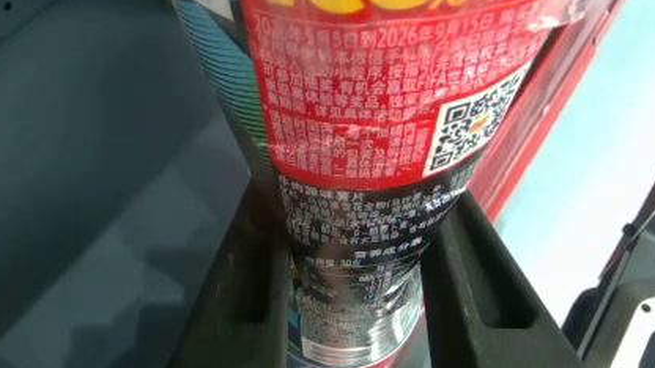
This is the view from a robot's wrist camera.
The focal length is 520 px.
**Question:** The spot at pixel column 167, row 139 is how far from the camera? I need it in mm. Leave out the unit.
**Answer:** 288

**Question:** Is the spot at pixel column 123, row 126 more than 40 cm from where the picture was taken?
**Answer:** No.

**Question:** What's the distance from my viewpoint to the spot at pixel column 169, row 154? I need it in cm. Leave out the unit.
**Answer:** 28.4

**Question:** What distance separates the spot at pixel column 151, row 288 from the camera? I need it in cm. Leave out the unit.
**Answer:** 24.5

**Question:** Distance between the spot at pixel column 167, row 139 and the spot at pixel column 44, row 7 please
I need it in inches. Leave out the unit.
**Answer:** 5.9

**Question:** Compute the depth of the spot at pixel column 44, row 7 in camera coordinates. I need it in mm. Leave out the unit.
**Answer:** 345

